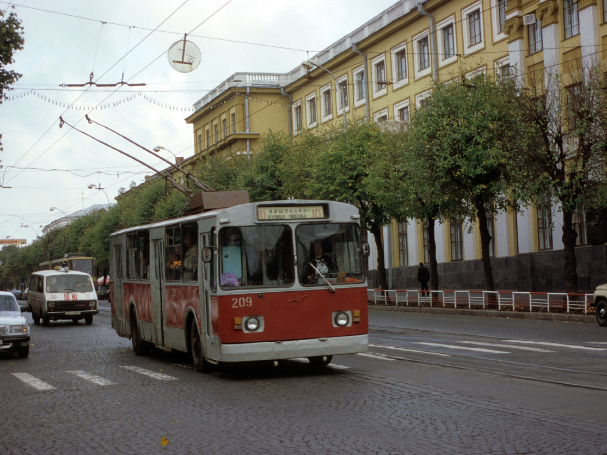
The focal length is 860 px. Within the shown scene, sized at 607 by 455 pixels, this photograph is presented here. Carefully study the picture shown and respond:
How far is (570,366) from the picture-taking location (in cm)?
1297

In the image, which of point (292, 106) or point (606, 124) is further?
point (292, 106)

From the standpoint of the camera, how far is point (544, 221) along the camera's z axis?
35.3 m

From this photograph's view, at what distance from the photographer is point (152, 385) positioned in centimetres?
1257

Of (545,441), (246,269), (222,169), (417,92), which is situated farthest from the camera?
(222,169)

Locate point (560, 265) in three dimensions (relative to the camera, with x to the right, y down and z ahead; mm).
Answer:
(10245, 1530, 34223)

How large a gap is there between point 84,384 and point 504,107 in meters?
18.1

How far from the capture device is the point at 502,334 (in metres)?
19.7

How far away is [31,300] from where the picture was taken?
1372 inches

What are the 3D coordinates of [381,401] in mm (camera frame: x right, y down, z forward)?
(896, 2008, 9920)

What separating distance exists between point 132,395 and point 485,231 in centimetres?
2093

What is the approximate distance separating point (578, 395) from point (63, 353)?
12.8 meters

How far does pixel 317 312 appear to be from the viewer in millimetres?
12819

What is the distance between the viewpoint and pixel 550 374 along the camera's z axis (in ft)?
39.3

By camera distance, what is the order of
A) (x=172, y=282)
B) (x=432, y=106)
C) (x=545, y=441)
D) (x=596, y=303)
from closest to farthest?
(x=545, y=441)
(x=172, y=282)
(x=596, y=303)
(x=432, y=106)

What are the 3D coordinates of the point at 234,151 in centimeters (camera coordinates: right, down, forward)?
(-539, -597, 6751)

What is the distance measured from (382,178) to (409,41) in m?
15.0

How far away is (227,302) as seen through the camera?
493 inches

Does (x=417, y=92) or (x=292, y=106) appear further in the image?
(x=292, y=106)

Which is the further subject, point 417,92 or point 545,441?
point 417,92

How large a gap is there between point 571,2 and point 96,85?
62.4ft

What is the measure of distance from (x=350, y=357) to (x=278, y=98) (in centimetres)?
5197

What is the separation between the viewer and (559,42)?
33.7 metres
